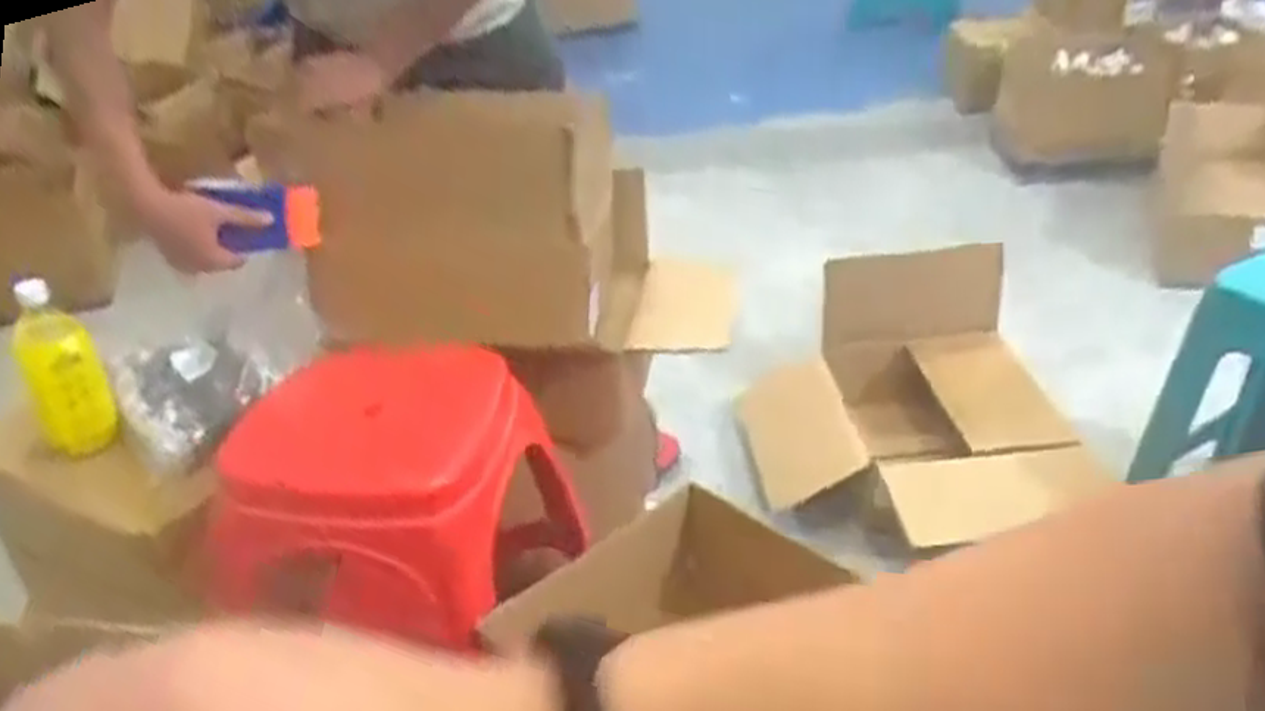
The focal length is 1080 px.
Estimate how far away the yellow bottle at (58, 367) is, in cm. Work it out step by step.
Opposite edges: (29, 277), (92, 454)
True size ≈ 20.1 cm
Apparent size = √((92 − 29)² + (454 − 277)²) = 188 px
Distance = focal length × true size / apparent size = 1080 × 20.1 / 188 = 115.5 cm
